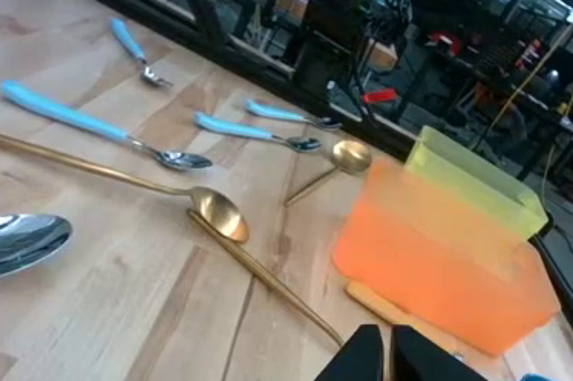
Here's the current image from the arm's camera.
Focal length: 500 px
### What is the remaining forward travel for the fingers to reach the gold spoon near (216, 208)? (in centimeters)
22.9 cm in the pointing direction.

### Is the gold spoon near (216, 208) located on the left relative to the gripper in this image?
yes

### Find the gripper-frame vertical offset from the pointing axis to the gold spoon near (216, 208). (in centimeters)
It's 2.6 cm down in the gripper's frame.

